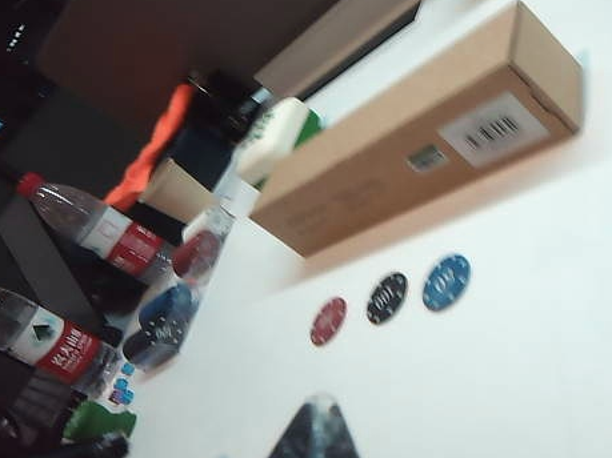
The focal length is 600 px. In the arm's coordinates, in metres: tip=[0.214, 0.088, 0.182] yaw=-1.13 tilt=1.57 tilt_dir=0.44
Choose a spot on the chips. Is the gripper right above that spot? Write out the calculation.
Chips: pixel (388, 297)
Spot straight below the gripper: below the image
Offset right in the image ≈ -0.139 m
Offset up in the image ≈ 0.244 m
Image right, in the arm's axes = (cos(yaw), sin(yaw)) = (cos(-1.13), sin(-1.13)) = (0.427, -0.904)
Image up, in the arm's axes = (-sin(yaw), cos(yaw)) = (0.904, 0.427)
Move = offset right × image right + offset up × image up = -0.139 × (0.427, -0.904) + 0.244 × (0.904, 0.427) = (0.161, 0.230) m
Goal = tip + move = (0.214, 0.088) + (0.161, 0.230) = (0.375, 0.318) m
Distance to move = √(0.161² + 0.230²) = 0.281 m
Lined up (within 0.02 m)? 0.281 ≥ 0.02, so no
